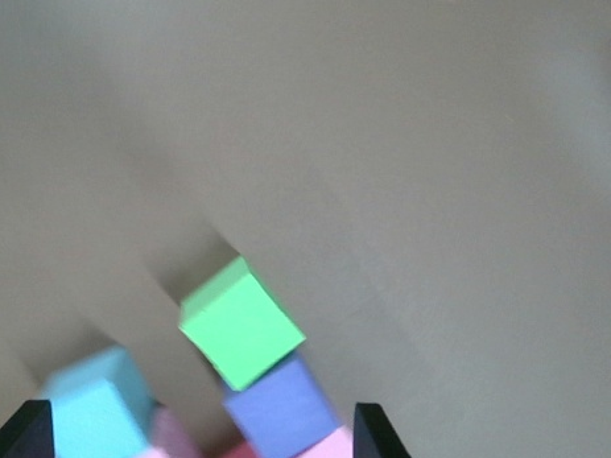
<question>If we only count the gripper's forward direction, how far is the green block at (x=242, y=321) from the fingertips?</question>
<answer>approx. 168 millimeters</answer>
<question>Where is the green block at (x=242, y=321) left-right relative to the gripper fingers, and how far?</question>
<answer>right 15 millimeters</answer>
